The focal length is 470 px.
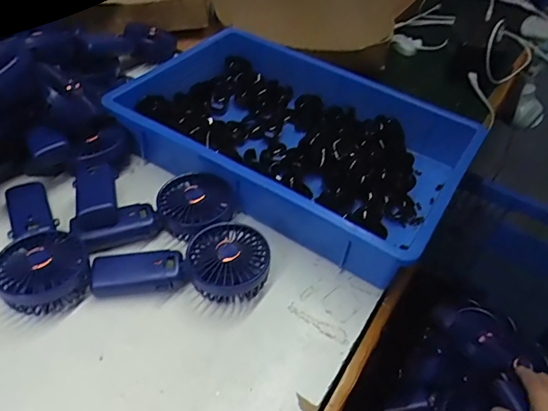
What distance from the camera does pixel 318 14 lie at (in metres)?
0.980

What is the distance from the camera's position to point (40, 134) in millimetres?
557

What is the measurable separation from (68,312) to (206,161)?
22.4 centimetres

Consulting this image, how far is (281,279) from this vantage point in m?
0.529

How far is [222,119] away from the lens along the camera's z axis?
0.715 metres

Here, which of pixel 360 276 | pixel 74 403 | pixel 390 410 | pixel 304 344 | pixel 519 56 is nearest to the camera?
pixel 74 403

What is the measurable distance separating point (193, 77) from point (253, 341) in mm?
420

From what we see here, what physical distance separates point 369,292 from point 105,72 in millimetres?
537

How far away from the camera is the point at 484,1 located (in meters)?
0.948

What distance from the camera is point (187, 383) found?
0.439 meters

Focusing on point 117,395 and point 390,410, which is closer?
point 117,395

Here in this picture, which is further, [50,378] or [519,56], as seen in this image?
[519,56]

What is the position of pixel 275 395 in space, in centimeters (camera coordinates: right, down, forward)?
(0.1, 17.6, 43.8)

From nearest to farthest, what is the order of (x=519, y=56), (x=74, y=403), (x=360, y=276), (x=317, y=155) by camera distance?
(x=74, y=403) < (x=360, y=276) < (x=317, y=155) < (x=519, y=56)

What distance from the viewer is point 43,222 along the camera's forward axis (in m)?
0.522

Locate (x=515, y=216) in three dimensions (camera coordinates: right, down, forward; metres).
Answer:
(0.490, 0.022, 0.965)

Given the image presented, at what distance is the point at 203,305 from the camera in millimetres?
493

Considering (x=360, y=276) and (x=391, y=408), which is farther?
(x=391, y=408)

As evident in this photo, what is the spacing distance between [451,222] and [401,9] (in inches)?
21.18

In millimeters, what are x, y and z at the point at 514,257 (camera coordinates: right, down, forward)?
(574, 124, 1134)

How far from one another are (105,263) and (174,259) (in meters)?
0.071

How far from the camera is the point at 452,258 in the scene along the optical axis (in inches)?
53.20

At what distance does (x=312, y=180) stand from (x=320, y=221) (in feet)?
0.425
